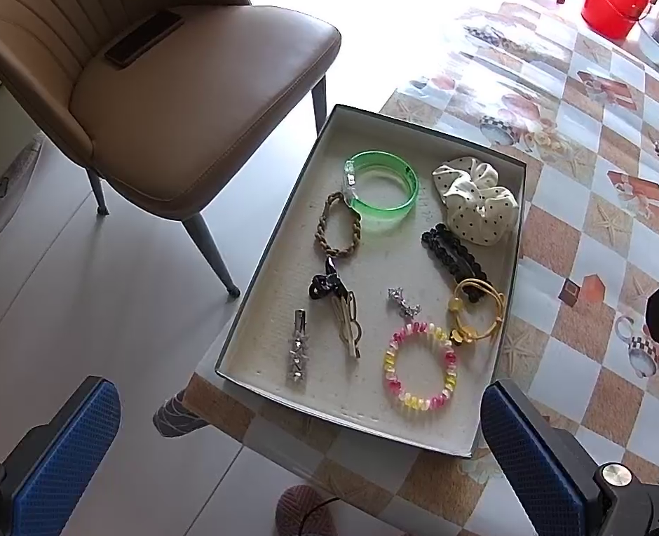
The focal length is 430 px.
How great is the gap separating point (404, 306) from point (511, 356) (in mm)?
110

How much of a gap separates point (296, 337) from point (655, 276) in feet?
1.328

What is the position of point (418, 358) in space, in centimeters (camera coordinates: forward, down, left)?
(35.5, 7.6, -7.5)

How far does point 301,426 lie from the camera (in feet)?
1.092

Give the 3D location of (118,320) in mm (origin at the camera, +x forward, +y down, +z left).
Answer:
(941, 129, 499)

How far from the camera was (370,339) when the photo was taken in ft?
1.182

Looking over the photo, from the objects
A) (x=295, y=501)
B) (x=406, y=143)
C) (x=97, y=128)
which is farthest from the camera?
(x=295, y=501)

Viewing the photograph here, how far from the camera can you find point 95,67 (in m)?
0.680

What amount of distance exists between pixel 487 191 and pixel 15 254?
1.208 meters

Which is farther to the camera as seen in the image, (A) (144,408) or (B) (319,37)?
(A) (144,408)

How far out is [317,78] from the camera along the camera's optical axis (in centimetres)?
70.8

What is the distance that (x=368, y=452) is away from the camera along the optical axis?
32.5 centimetres

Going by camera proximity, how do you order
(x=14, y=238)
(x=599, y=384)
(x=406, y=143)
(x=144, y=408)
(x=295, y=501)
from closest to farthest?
(x=599, y=384) < (x=406, y=143) < (x=295, y=501) < (x=144, y=408) < (x=14, y=238)

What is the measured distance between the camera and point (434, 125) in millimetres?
462

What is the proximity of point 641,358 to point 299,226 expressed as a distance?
1.244 ft

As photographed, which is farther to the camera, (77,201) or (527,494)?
(77,201)

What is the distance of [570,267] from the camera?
39.6cm

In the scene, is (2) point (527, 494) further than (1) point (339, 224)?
No

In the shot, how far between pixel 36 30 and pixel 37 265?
0.670 m

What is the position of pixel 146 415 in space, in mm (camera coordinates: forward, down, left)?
(860, 331, 401)

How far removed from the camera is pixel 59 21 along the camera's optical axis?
0.601 m

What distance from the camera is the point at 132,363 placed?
905mm

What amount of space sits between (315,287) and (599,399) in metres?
0.292
